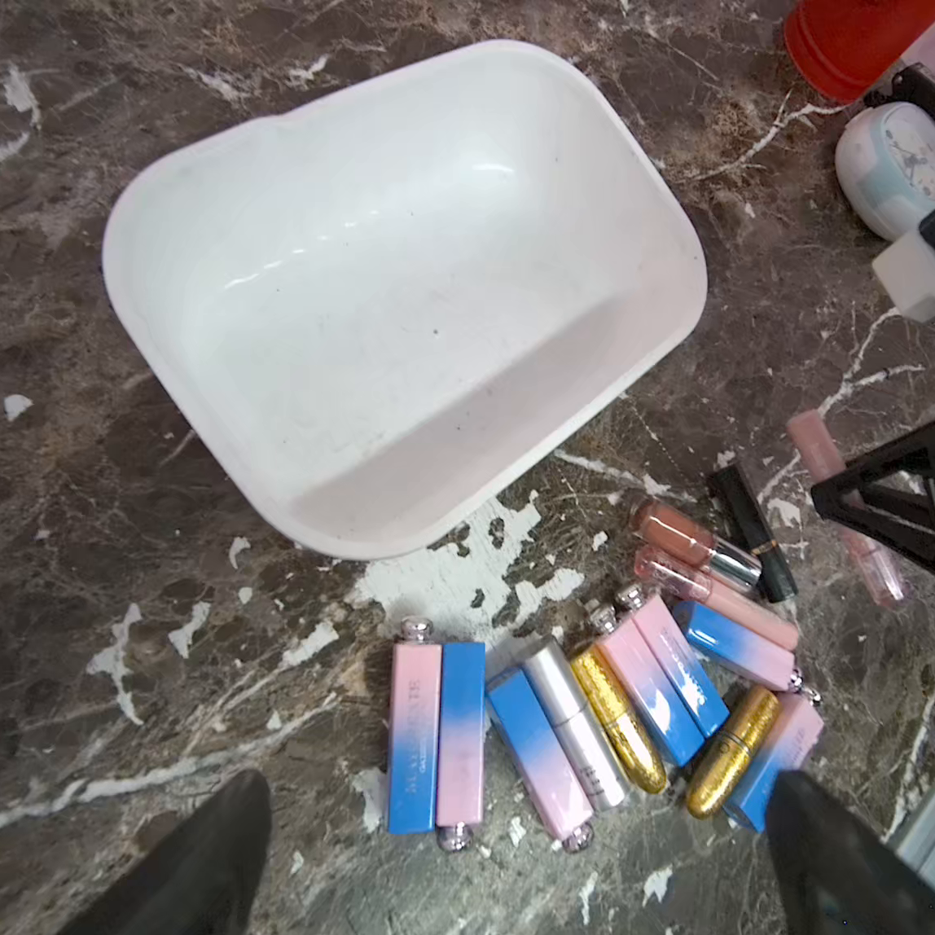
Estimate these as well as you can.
How far is the pink gloss tube at (692, 585) displaced sideways from the gripper fingers? In inches, please.
Answer: About 3.8 inches to the right, I think.
Would the hand remain short of the pink gloss tube at (692, 585) following a 3 inches forward move along its axis? Yes or no?
Answer: Yes
